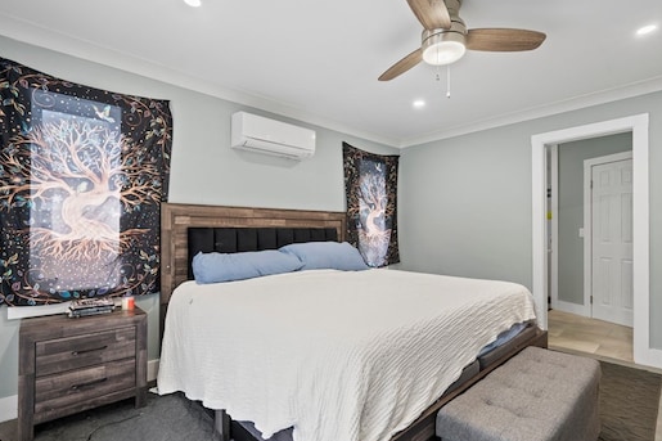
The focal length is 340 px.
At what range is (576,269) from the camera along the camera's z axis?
4728 mm

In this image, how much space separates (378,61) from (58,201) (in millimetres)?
2462

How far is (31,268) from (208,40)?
188 centimetres

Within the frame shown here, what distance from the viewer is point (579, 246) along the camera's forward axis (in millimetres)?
4724

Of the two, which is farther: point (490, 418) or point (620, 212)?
point (620, 212)

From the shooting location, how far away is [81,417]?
2192mm

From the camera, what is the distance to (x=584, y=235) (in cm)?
464

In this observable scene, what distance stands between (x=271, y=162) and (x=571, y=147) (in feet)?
13.9

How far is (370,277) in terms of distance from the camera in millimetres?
2896

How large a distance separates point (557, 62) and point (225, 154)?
9.37ft

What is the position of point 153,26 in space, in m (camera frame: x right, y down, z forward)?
(-1.12, -1.22, 2.31)

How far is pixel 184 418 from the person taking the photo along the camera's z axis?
2.14 metres

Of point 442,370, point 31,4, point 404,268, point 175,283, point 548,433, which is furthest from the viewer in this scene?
point 404,268

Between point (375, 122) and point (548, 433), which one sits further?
point (375, 122)

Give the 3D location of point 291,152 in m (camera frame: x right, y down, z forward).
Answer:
(-0.40, -0.68, 3.56)

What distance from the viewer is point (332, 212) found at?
4.09m

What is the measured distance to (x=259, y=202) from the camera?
3.48 metres

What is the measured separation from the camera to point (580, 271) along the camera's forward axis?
15.3 ft

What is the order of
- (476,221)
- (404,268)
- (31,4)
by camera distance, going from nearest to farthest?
1. (31,4)
2. (476,221)
3. (404,268)

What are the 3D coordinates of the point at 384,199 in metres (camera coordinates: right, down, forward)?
(0.77, -0.28, 4.81)

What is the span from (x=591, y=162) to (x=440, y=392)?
15.1 feet

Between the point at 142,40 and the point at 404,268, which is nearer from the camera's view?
the point at 142,40

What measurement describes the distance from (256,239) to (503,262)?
2795 mm
